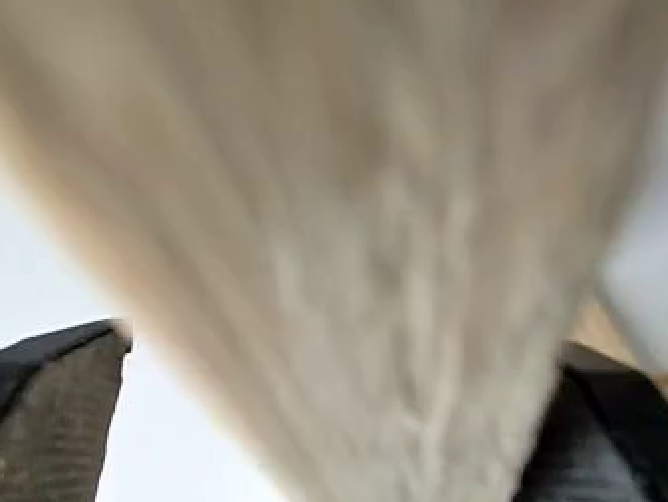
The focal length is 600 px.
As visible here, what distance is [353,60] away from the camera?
0.041m

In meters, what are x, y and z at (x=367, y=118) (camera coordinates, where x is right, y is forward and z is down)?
(0.002, 0.043, -0.009)

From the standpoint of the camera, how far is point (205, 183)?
0.045 meters

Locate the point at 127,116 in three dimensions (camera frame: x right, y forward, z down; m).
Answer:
(-0.014, 0.042, -0.009)

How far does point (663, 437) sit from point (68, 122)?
6.2cm

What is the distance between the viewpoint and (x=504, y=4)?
4.3cm

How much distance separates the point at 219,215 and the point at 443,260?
0.019m

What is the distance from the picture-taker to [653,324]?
0.991ft

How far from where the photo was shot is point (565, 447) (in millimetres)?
67

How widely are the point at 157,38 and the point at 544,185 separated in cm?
3.0

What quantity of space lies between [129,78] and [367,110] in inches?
0.63

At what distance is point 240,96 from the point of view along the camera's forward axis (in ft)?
0.137

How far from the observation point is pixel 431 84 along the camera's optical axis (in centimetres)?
4.3

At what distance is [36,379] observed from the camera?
0.220 feet

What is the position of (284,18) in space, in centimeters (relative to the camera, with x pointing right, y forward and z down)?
(-0.3, 4.0, -1.4)

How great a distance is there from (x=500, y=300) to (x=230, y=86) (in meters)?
0.029

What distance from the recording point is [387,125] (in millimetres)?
43
